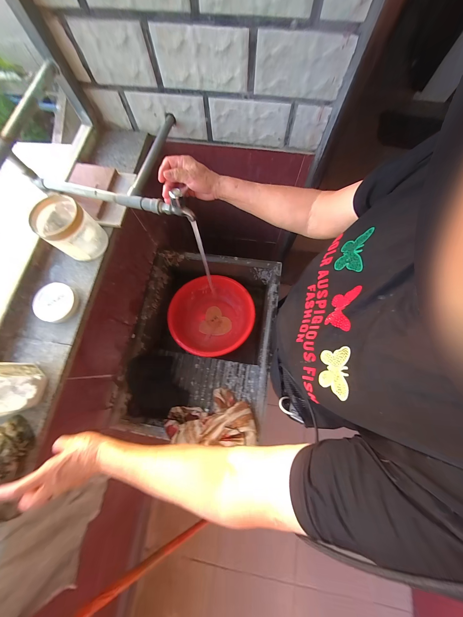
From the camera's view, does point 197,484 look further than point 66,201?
No

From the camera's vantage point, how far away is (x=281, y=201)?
0.41m

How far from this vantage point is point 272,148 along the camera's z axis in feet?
1.94

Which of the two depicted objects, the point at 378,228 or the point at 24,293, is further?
the point at 24,293

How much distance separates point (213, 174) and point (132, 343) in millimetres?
539

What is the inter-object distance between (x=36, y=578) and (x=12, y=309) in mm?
557

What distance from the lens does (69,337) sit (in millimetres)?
452

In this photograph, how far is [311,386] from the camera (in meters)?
0.27

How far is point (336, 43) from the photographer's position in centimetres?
39.0

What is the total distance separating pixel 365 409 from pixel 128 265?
63.0 centimetres

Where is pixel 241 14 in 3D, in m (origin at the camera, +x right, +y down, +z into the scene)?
(0.018, -0.553, 0.395)

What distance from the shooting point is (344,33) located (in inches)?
14.84

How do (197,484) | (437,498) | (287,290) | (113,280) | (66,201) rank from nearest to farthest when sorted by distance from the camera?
1. (437,498)
2. (197,484)
3. (66,201)
4. (113,280)
5. (287,290)

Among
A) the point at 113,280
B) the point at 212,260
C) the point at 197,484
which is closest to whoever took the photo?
the point at 197,484

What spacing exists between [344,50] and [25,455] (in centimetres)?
96.3

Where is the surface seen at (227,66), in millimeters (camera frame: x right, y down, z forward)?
(-8, -519, 450)

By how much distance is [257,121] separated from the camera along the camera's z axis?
0.53 metres

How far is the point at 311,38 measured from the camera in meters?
0.38

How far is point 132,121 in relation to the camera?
613 mm

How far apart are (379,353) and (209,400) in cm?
55.8

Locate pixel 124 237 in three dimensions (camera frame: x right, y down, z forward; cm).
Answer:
(-29.1, -19.2, 56.9)

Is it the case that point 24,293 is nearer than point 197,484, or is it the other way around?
point 197,484

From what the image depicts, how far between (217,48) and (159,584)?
7.534 feet
